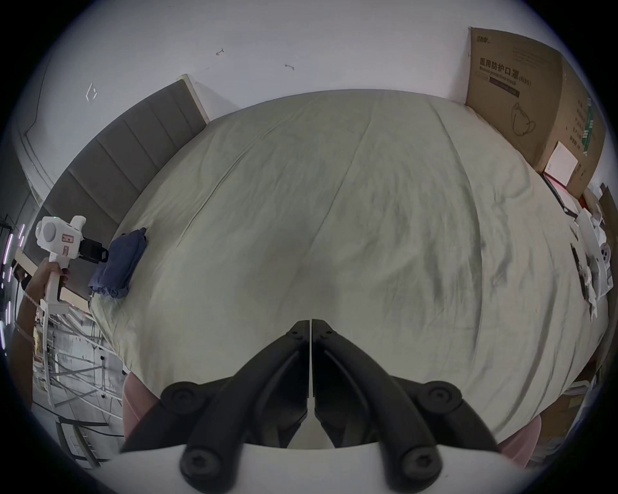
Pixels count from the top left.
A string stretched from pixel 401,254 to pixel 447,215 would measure 10 centimetres.
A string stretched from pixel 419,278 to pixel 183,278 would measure 33 centimetres.
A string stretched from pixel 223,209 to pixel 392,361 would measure 34 centimetres.
